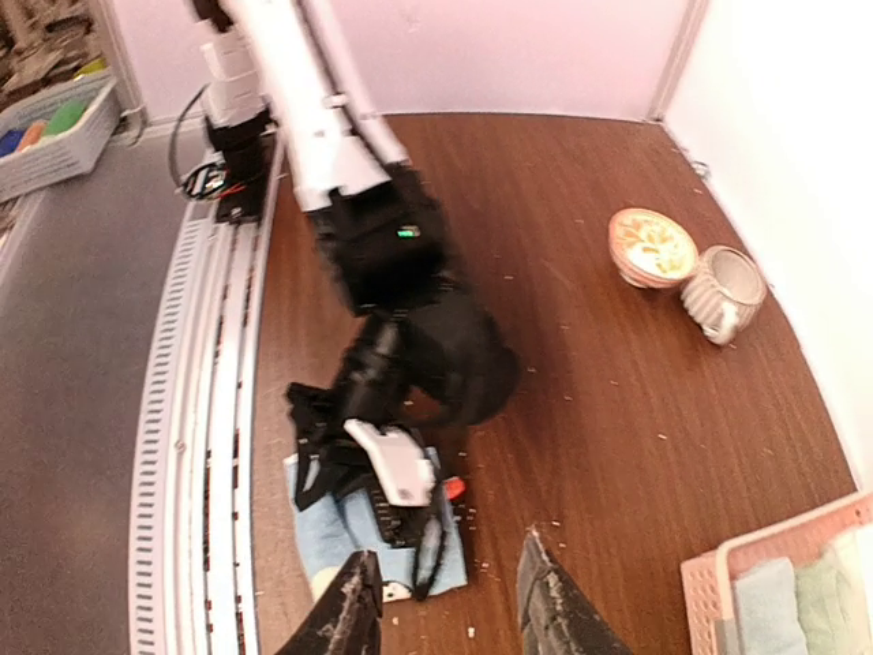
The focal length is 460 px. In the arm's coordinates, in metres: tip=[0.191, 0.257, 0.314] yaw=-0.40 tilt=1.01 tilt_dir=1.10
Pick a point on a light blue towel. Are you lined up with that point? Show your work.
Light blue towel: at (325, 545)
Spot straight below the gripper: (415, 592)
Offset right in the image ~ -0.076 m
Offset up in the image ~ 0.038 m
Image right, in the arm's axes = (cos(yaw), sin(yaw)) = (cos(-0.40), sin(-0.40)) = (0.921, -0.389)
Image up, in the arm's axes = (-sin(yaw), cos(yaw)) = (0.389, 0.921)
Move = offset right * image right + offset up * image up = -0.076 * (0.921, -0.389) + 0.038 * (0.389, 0.921) = (-0.055, 0.065) m
Target = tip + move = (0.191, 0.257) + (-0.055, 0.065) = (0.136, 0.322) m
Length of the move = sqrt((-0.055)**2 + 0.065**2) = 0.085 m
Lined up (within 0.02 m)? 0.085 >= 0.02, so no
